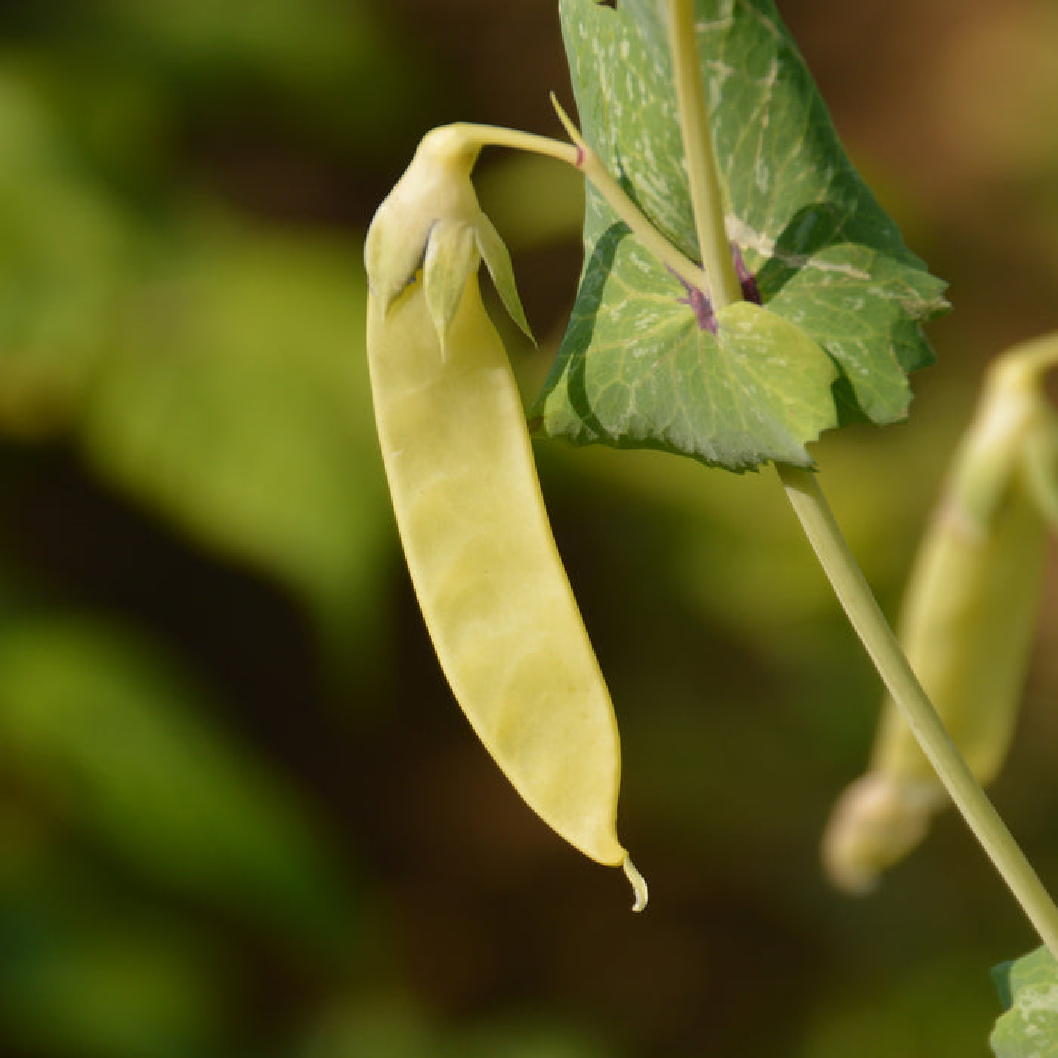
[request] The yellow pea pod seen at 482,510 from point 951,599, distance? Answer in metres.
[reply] ~0.060 m.
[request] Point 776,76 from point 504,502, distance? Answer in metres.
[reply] ~0.054 m.
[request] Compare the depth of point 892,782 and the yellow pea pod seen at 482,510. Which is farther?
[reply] Point 892,782.
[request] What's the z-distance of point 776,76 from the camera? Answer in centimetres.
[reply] ~20.5 cm.
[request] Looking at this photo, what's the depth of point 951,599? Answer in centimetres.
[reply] ~22.4 cm.
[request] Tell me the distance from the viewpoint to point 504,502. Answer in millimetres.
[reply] ~197 mm.
